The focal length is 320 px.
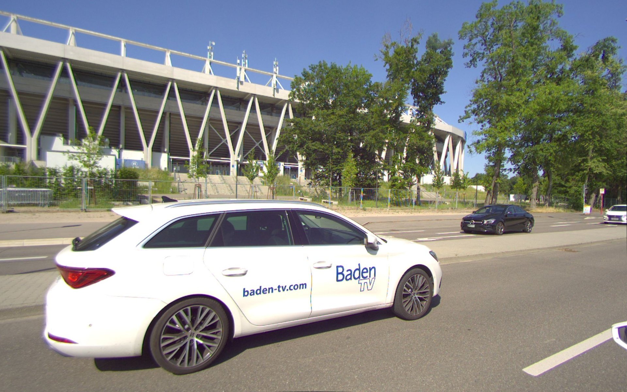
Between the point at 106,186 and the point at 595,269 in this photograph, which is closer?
the point at 595,269

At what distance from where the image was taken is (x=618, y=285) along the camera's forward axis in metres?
5.70

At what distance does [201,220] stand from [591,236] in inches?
599

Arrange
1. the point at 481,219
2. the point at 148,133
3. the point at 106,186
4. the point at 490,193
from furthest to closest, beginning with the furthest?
the point at 148,133, the point at 490,193, the point at 106,186, the point at 481,219

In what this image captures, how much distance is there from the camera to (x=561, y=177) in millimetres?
74253

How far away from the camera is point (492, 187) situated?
3710 centimetres

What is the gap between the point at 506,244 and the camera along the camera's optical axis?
383 inches

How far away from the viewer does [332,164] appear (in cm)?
4189

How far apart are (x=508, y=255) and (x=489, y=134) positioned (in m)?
28.1

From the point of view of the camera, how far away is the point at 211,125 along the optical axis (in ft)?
237

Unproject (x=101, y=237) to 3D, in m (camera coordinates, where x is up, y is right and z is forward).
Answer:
(-0.32, -1.80, 2.69)

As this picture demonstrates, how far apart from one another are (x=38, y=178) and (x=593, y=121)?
5229 centimetres

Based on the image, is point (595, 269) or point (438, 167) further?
point (438, 167)

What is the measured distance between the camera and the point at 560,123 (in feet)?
125

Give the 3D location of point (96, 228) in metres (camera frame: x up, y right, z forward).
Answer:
(-0.23, -1.79, 2.62)

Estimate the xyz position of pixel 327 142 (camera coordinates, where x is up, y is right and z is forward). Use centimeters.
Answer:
(678, 140, 4064)

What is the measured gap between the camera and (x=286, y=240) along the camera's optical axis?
10.5 feet

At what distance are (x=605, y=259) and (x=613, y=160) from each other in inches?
1988

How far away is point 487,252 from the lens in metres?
8.90

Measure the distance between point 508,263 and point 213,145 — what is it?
236ft

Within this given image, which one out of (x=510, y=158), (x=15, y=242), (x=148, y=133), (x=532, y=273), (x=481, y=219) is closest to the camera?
(x=532, y=273)

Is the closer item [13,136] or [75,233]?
[75,233]

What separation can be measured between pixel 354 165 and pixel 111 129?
5601 cm
